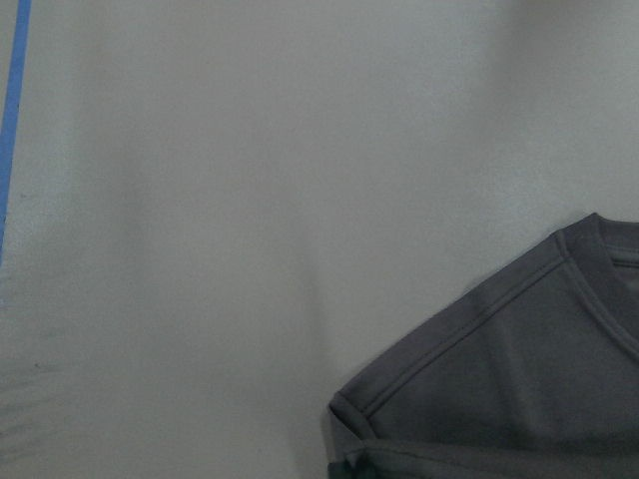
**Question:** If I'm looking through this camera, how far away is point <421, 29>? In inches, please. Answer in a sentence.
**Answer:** The range from the camera to point <421, 29> is 11.2 inches.

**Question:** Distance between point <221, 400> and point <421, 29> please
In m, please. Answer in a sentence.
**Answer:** The straight-line distance between point <221, 400> and point <421, 29> is 0.240 metres.

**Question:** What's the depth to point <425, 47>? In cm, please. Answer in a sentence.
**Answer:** Point <425, 47> appears at a camera distance of 27.8 centimetres.

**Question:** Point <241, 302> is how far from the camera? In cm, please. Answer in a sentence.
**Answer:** In this image, the depth of point <241, 302> is roughly 23.1 centimetres.

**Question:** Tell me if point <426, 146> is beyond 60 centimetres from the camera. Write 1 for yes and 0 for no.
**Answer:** 0

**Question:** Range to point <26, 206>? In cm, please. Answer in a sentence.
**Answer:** The z-distance from the camera to point <26, 206> is 25.6 centimetres.

